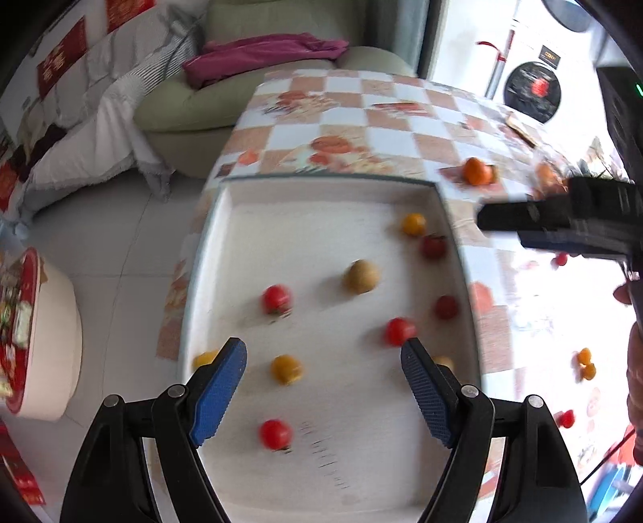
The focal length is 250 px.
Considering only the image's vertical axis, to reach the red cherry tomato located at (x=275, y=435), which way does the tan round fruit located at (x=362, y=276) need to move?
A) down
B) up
A) down
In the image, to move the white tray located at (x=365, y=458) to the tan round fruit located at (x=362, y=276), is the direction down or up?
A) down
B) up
B) up
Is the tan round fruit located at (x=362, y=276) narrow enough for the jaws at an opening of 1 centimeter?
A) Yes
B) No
B) No
